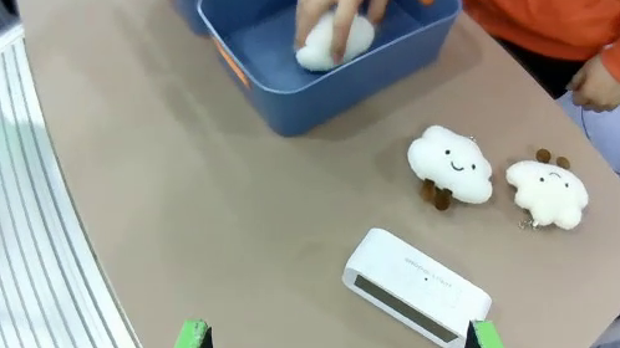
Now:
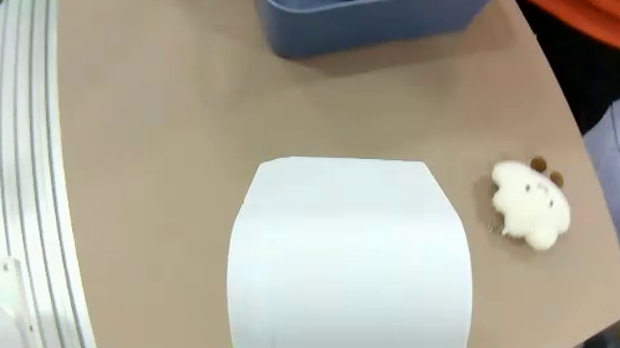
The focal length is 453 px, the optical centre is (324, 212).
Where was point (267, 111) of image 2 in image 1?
[289, 189]
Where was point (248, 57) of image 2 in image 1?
[255, 145]
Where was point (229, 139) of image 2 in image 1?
[265, 225]
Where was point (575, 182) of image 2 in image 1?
[578, 159]
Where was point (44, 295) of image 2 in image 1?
out of view
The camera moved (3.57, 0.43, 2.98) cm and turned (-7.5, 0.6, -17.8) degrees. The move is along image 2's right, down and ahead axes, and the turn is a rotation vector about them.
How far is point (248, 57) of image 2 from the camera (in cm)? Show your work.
Match in image 1: (255, 145)
Lens distortion: too large to triangulate
Estimated depth ≈ 47.3 cm
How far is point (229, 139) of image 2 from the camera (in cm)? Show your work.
Match in image 1: (265, 225)
Lens distortion: small
With the camera's turn undone = (265, 225) rotated by (7.5, -0.6, 17.8) degrees = (268, 147)
Shift in x = 268 − 229 = 39 px
Pixels from centre = 268 − 324 = -56 px
Depth = (focal length × move right − pixels from centre × move ahead) ÷ shift = (453 × 3.57 − (-56) × 2.98) ÷ 39 = (1617.21 − (-166.88)) ÷ 39 = 1784.09 ÷ 39 = 45.7 cm
